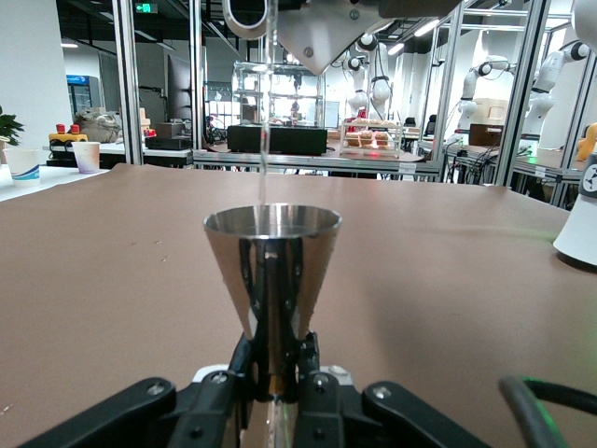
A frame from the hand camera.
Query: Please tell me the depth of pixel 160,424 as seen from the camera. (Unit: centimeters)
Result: Looks like 10.6 centimeters.
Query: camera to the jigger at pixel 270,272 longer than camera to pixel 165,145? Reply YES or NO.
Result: NO
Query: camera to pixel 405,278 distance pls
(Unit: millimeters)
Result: Around 435 millimeters.
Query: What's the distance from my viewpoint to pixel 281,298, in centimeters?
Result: Around 10.9 centimeters.
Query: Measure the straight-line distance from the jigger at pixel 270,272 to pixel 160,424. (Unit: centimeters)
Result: Just about 5.6 centimeters.
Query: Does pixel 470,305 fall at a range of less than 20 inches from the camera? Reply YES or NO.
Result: YES
